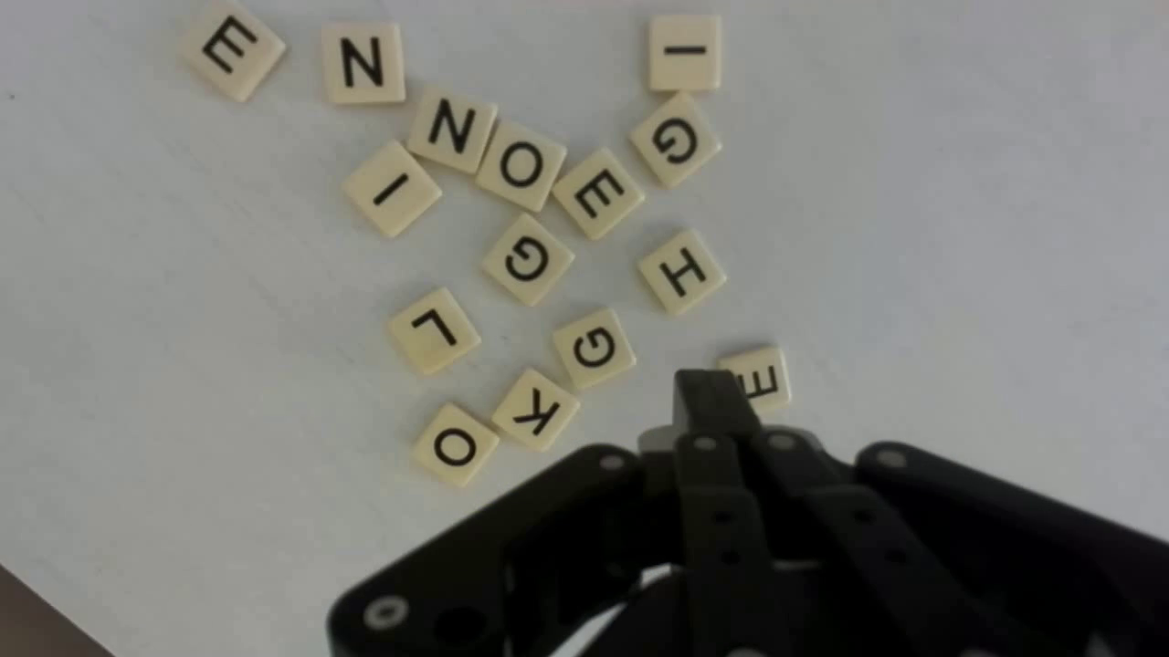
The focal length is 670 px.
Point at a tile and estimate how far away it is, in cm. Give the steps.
Location: (530, 258)
Endpoints: (505, 288), (551, 232)
Apparent size = √((551 − 505)² + (288 − 232)²) = 72 px
Physical size ≈ 1.9 cm
Distance = focal length × physical size ÷ apparent size = 670 × 1.9 ÷ 72 = 17.7 cm
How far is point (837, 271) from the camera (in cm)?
19.3
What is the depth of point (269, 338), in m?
0.181
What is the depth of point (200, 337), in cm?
17.9
